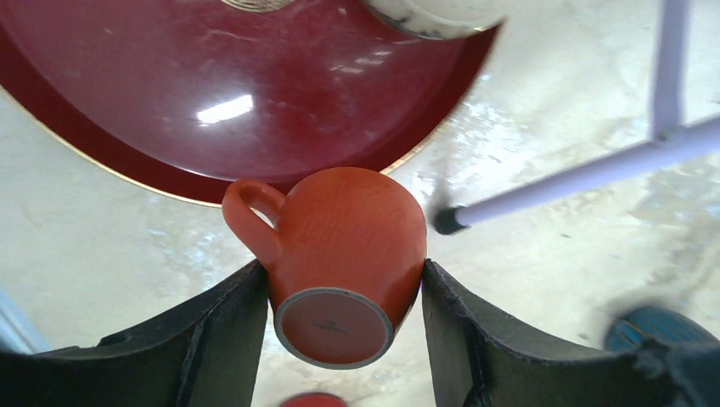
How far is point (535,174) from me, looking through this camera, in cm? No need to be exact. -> 29
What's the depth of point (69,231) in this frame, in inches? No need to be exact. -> 10
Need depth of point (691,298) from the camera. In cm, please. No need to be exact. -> 37
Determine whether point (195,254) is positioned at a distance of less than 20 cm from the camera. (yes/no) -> no
